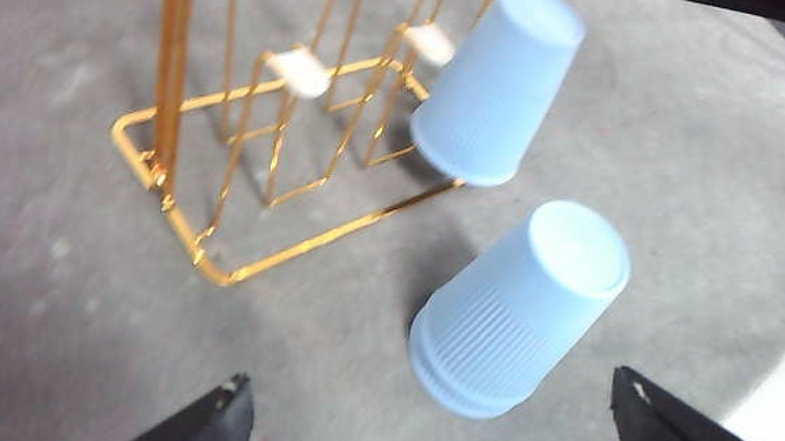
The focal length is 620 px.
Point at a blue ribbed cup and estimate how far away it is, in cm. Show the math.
Location: (493, 331)
Endpoints: (473, 262), (565, 354)
Size in the image = sqrt((565 - 473)**2 + (354 - 262)**2) = 130 px
True size ~ 6.7 cm
Distance = focal length * true size / size in the image = 620 * 6.7 / 130 = 32.0 cm
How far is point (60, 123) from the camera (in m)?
0.377
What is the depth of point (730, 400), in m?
0.472
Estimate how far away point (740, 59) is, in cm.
79.5
